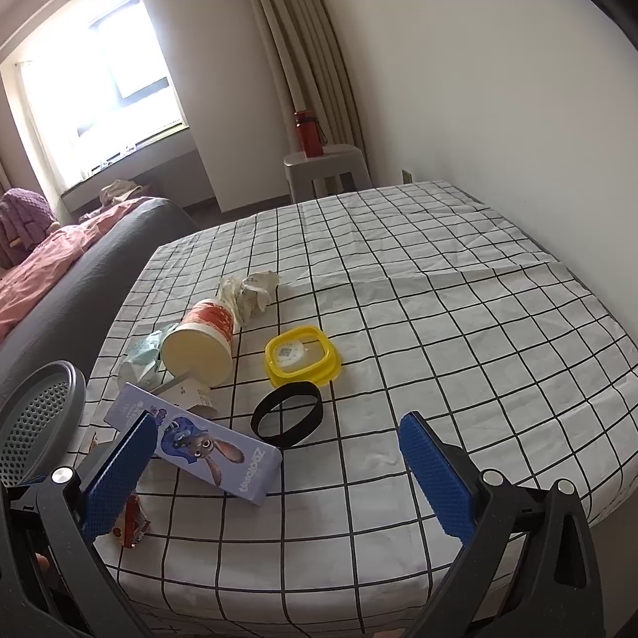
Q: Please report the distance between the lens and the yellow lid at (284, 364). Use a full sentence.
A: The yellow lid at (284, 364) lies at roughly 28.2 centimetres from the camera.
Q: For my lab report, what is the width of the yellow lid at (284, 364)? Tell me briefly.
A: The width of the yellow lid at (284, 364) is 6.9 centimetres.
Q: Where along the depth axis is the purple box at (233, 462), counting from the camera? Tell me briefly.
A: The depth of the purple box at (233, 462) is 19.2 centimetres.
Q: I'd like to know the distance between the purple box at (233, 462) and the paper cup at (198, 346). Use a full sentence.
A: In the real scene, the purple box at (233, 462) and the paper cup at (198, 346) are separated by 12.1 centimetres, point to point.
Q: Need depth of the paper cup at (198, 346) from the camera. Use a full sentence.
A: The distance from the camera to the paper cup at (198, 346) is 27.6 centimetres.
